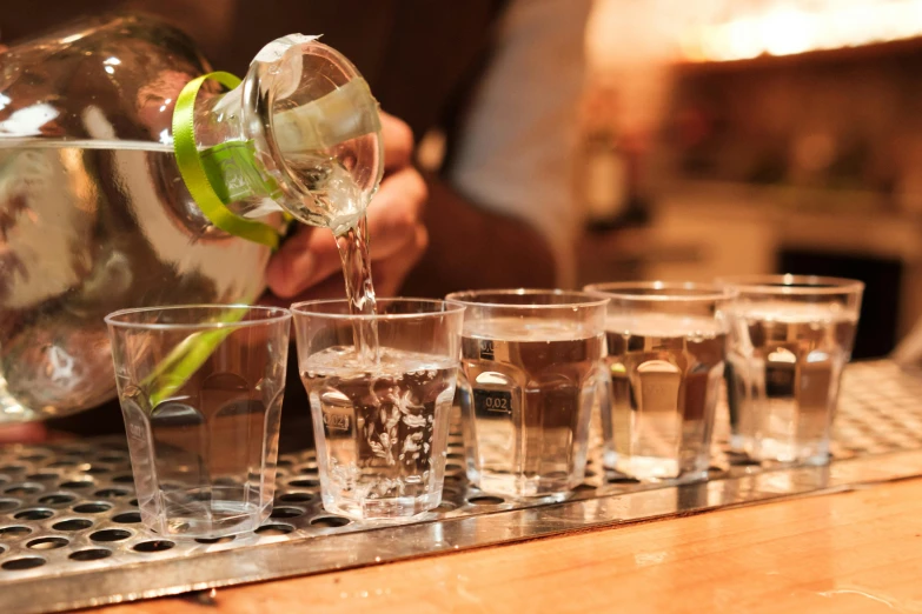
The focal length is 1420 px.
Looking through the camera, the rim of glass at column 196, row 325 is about 0.368 m away.
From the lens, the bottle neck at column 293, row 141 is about 0.388 m away.
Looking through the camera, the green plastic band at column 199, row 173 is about 0.380 m away.
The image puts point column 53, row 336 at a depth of 0.400 m.
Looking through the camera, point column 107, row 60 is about 0.409 m away.
